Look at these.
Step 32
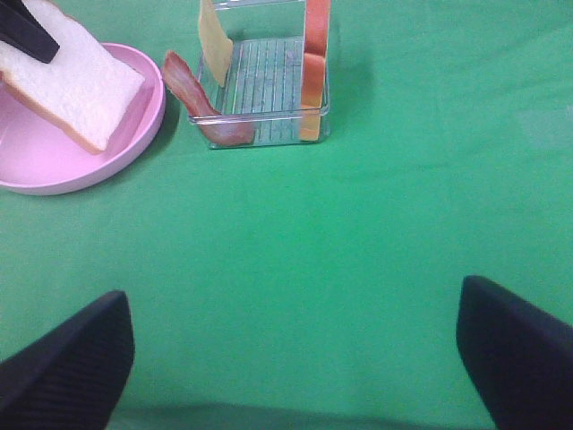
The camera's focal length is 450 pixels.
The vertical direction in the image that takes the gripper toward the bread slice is up.
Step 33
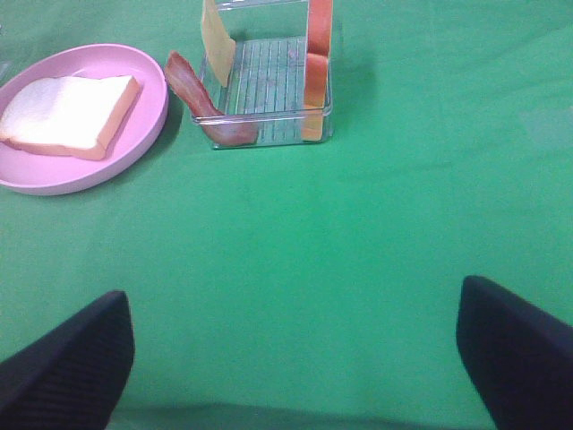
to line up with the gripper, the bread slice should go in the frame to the right.
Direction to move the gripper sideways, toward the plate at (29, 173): left.
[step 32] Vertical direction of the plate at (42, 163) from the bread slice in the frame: down
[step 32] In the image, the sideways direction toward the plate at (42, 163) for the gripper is left.
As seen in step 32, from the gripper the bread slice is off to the left.
